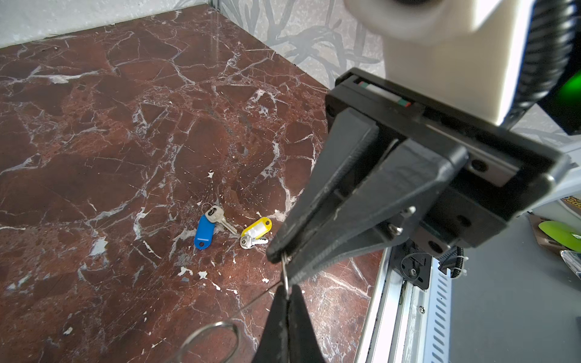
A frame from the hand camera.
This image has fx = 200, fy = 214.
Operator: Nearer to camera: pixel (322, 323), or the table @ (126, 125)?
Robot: pixel (322, 323)
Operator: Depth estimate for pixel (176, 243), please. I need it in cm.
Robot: 27.0
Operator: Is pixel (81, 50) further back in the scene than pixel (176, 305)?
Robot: Yes.
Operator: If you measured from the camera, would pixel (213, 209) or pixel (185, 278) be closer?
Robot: pixel (185, 278)
